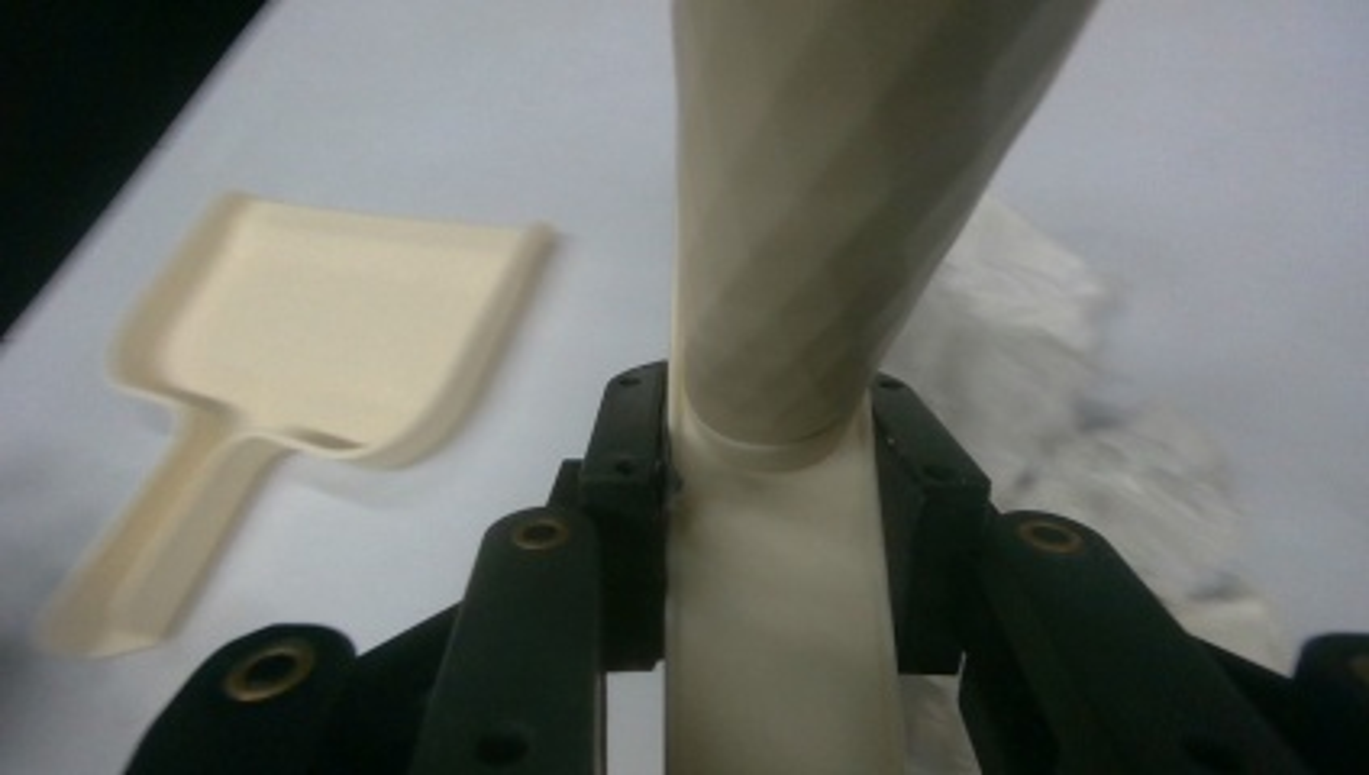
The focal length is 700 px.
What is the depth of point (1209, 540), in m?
0.15
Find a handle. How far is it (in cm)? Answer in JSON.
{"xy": [130, 589], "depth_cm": 21.3}
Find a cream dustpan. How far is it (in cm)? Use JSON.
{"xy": [321, 321], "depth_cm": 27.1}
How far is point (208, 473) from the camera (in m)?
0.23
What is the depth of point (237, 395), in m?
0.27
